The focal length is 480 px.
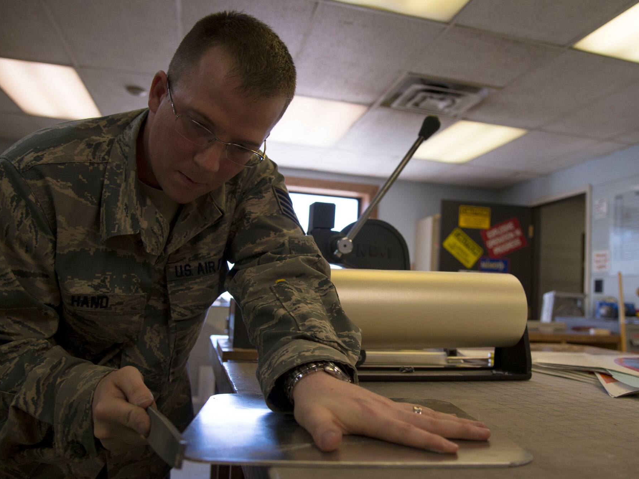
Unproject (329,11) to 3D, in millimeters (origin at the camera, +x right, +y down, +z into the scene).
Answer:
(45, -1087, 2282)

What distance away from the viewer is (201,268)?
2.73ft

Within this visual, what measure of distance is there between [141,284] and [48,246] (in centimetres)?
15

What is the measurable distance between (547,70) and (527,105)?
50 cm

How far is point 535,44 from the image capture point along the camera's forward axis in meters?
2.50

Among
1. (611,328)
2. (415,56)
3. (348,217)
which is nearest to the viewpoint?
(415,56)

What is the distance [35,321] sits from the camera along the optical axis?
25.0 inches

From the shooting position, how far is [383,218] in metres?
5.23

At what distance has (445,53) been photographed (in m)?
2.61

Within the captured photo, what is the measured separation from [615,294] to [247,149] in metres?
4.03

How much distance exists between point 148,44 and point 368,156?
2.38 meters

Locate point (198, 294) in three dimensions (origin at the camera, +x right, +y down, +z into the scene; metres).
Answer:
(-0.21, 0.10, 0.83)

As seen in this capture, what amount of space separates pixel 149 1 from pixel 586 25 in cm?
208

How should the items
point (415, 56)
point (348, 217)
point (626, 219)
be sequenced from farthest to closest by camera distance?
point (348, 217)
point (626, 219)
point (415, 56)

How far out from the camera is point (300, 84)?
3050mm

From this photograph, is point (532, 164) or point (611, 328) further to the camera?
point (532, 164)

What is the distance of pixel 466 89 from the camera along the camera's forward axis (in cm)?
304

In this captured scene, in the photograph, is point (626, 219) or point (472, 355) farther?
point (626, 219)

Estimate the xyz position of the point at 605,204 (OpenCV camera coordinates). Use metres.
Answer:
(2.40, -0.29, 4.10)

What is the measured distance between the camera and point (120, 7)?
7.52 ft

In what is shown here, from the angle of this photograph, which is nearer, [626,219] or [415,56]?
[415,56]

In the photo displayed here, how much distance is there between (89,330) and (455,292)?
2.04 feet

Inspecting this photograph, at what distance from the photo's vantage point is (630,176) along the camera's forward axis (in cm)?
389
